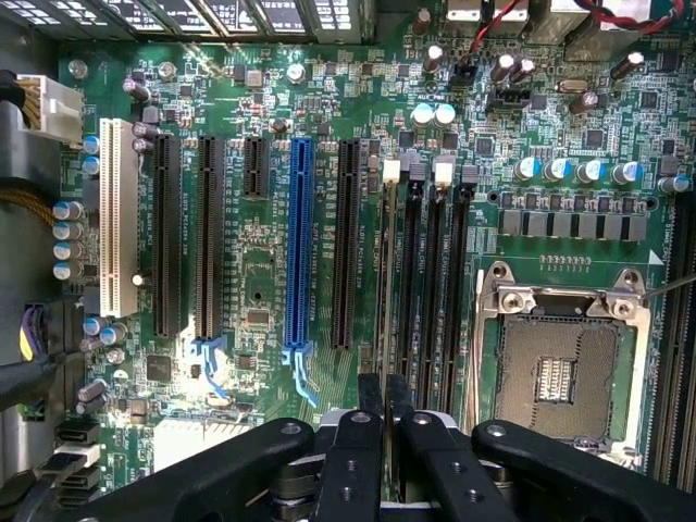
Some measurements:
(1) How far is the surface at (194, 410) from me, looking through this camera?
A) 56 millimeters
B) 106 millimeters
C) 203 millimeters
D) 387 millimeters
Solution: C)
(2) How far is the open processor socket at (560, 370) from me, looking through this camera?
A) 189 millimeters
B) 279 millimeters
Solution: A)
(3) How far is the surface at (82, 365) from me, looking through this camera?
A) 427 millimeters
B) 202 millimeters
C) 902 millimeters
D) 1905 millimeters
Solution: B)
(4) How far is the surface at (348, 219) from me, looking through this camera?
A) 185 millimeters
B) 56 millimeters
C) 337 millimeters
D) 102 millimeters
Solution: A)
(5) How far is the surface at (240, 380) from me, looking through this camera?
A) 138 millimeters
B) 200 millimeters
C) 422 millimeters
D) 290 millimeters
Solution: B)
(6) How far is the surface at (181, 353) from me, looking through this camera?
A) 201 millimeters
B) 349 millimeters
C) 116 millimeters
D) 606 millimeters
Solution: A)
